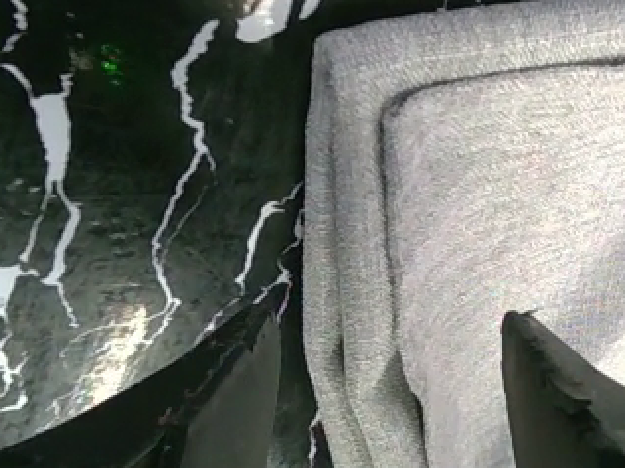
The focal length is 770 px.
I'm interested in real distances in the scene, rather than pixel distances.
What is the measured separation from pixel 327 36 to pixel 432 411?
10.6cm

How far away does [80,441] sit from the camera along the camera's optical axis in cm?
8.3

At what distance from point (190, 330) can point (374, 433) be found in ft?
0.165

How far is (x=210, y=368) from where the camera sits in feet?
0.358

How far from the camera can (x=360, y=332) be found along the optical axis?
166 mm

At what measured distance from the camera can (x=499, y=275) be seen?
20.3cm

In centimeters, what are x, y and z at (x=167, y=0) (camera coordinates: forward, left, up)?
(12.2, 2.2, 3.6)

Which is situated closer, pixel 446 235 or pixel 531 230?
pixel 446 235

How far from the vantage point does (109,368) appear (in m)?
0.169

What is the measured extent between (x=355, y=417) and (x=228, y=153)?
0.249 ft

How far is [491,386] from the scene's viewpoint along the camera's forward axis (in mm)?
234

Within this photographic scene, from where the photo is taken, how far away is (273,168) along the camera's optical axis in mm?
154

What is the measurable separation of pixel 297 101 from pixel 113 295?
0.171 feet

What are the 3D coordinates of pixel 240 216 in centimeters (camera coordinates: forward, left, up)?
(15.8, 1.4, 0.4)

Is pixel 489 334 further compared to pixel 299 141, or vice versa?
pixel 489 334

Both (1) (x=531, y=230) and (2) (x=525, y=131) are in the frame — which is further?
(1) (x=531, y=230)

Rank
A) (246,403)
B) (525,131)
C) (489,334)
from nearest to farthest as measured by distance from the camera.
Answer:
(246,403), (525,131), (489,334)

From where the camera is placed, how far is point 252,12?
130 mm

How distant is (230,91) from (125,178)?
0.024 m

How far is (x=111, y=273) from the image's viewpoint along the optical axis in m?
0.153

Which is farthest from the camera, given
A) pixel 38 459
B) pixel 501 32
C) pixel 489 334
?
pixel 489 334

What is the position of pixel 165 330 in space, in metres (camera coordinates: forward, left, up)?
(0.170, 0.031, -0.021)
